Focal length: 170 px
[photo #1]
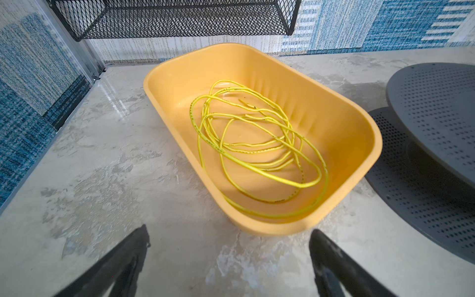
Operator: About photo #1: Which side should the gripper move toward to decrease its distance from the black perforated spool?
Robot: right
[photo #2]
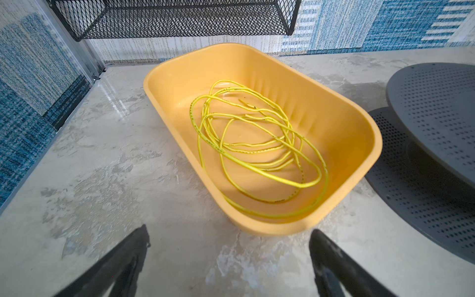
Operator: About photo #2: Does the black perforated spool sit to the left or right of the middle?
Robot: right
